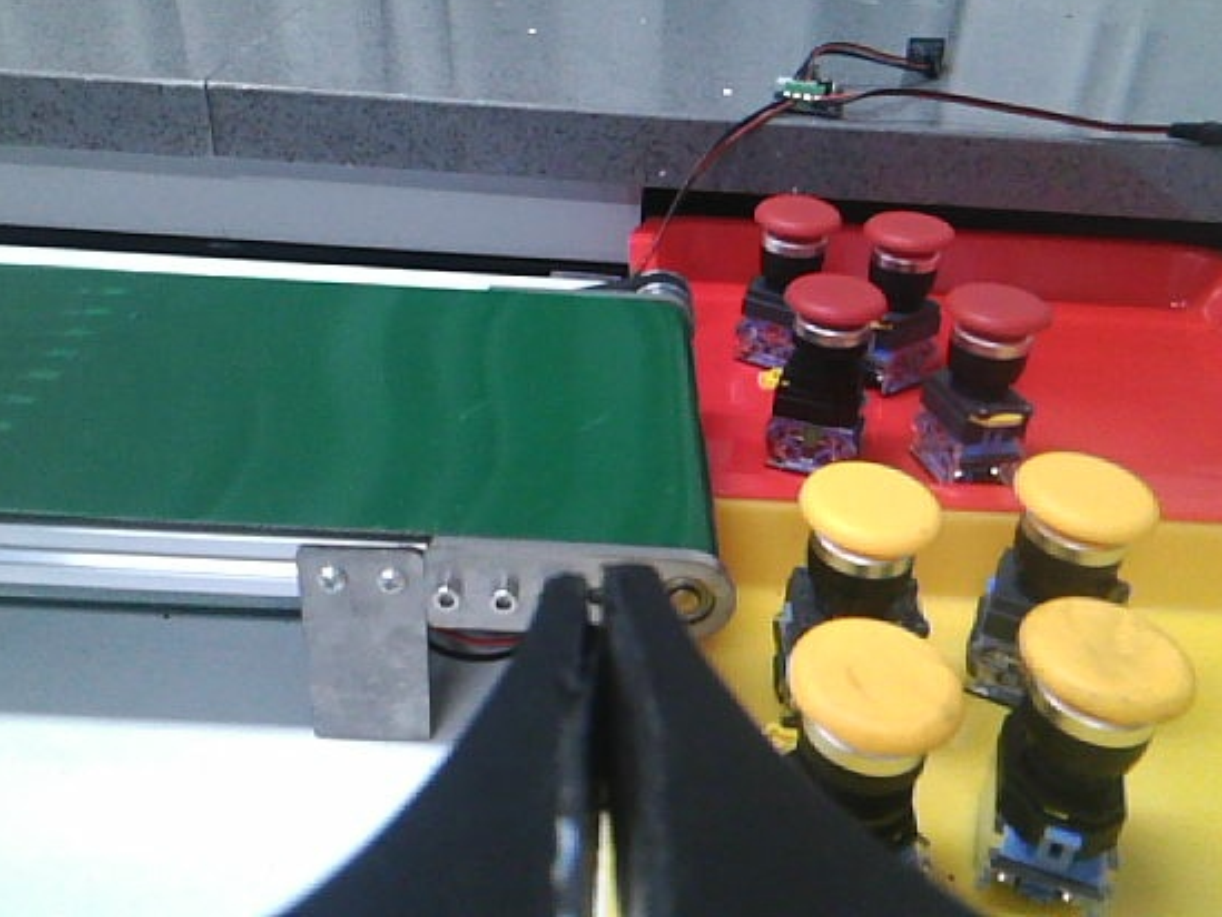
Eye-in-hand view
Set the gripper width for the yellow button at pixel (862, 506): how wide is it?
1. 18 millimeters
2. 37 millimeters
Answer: 2.
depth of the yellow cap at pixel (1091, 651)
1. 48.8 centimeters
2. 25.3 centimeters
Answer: 2.
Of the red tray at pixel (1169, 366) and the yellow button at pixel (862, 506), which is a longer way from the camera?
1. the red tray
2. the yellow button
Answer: 1.
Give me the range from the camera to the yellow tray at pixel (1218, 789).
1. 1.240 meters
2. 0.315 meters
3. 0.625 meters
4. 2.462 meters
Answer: 2.
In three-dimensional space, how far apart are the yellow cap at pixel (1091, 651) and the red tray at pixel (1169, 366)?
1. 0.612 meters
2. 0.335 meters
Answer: 2.
